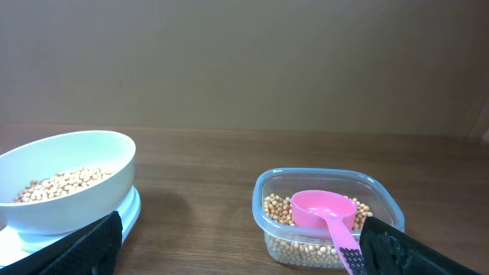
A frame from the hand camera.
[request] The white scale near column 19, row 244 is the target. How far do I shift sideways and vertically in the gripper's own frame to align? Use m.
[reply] Left by 0.249 metres, then down by 0.151 metres
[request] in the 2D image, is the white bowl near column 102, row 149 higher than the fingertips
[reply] Yes
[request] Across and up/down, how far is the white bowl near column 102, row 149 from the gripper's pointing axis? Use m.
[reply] Left by 0.216 metres, then down by 0.104 metres
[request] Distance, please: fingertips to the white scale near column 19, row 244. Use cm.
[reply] Approximately 31.7 centimetres
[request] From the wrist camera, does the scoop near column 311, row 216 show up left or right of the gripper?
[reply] Right
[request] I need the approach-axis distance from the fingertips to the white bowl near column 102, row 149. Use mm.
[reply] Approximately 264 millimetres
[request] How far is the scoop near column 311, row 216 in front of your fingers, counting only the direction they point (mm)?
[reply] Approximately 138 millimetres
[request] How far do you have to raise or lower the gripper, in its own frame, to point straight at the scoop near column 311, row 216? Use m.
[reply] Down by 0.120 metres
